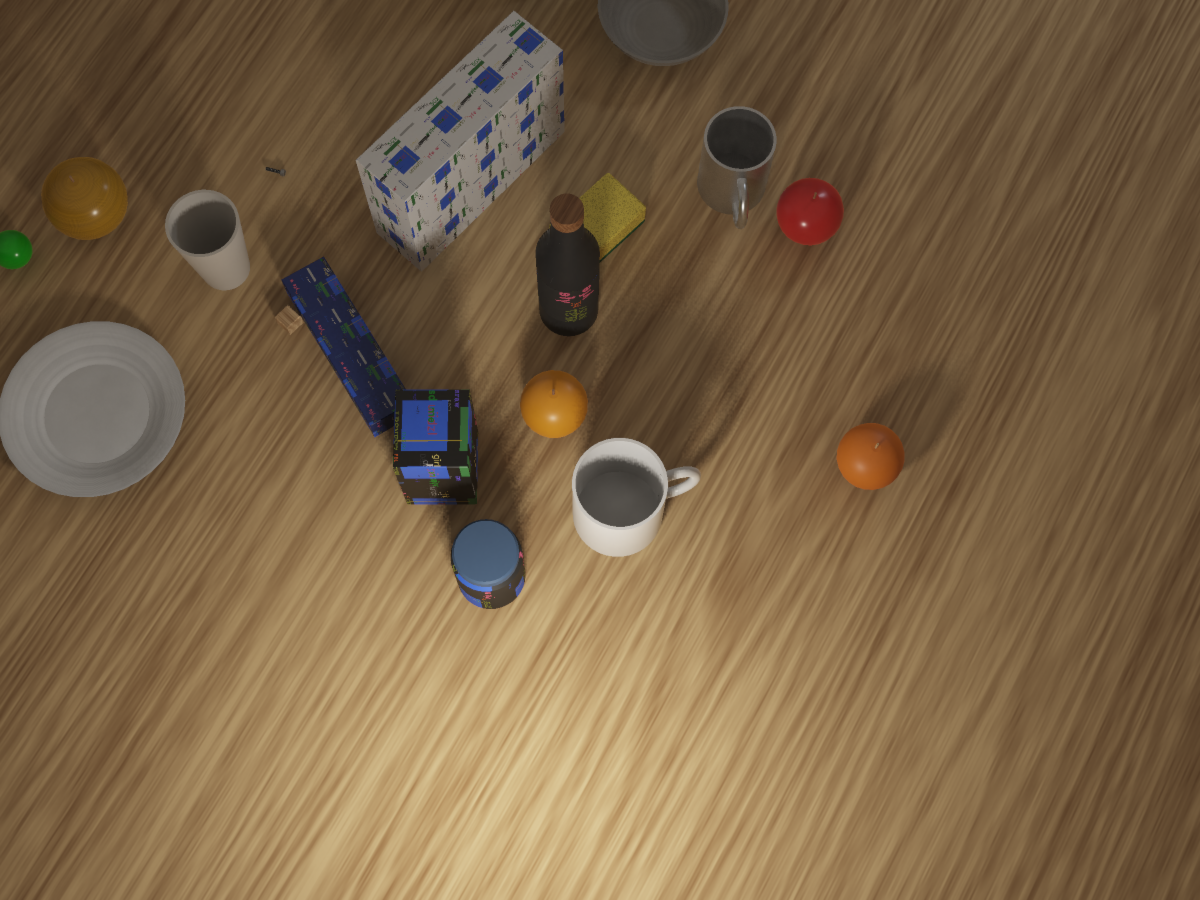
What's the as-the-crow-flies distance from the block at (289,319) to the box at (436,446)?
I get 26 centimetres.
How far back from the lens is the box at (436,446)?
Roughly 144 centimetres from the viewpoint.
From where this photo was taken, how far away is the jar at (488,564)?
143 centimetres.
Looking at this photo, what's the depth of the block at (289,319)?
159 centimetres from the camera.
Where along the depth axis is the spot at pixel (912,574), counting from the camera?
Its depth is about 154 centimetres.
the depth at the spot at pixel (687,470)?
Roughly 148 centimetres from the viewpoint.
